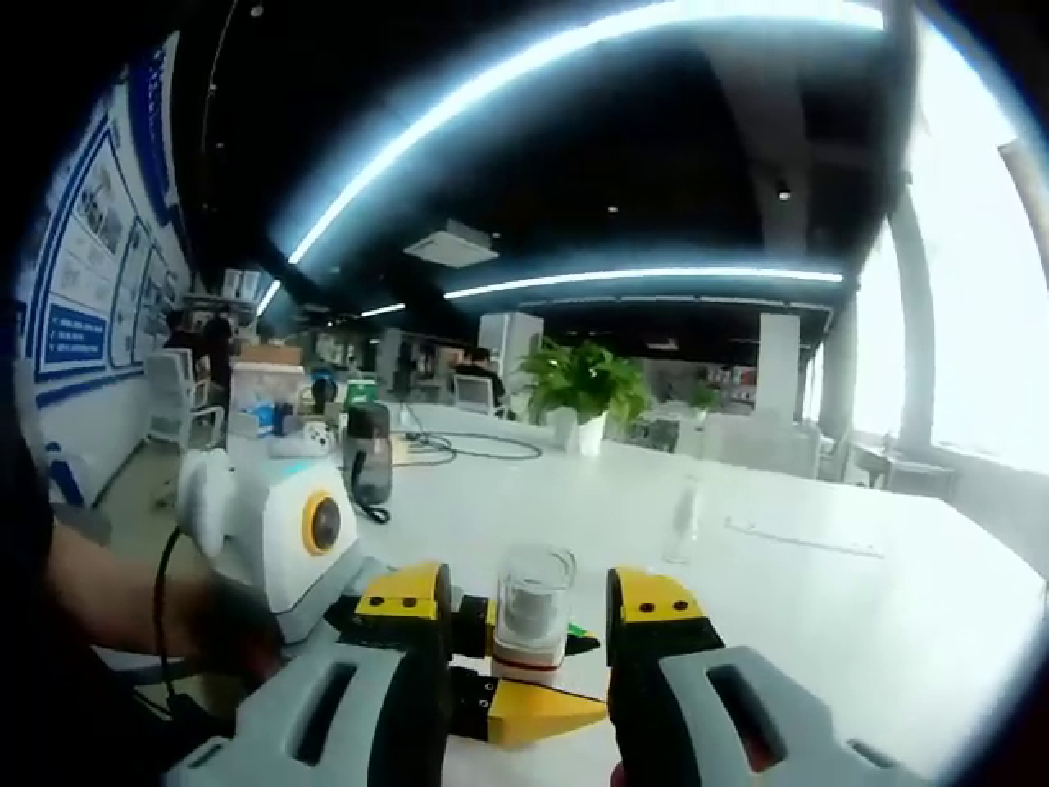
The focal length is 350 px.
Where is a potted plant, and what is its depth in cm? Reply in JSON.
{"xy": [582, 389], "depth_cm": 88.3}
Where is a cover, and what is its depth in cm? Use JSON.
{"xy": [533, 597], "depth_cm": 11.0}
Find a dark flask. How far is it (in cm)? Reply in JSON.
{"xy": [367, 466], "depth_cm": 41.2}
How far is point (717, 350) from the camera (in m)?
4.90
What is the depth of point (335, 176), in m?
2.33
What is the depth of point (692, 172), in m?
2.12
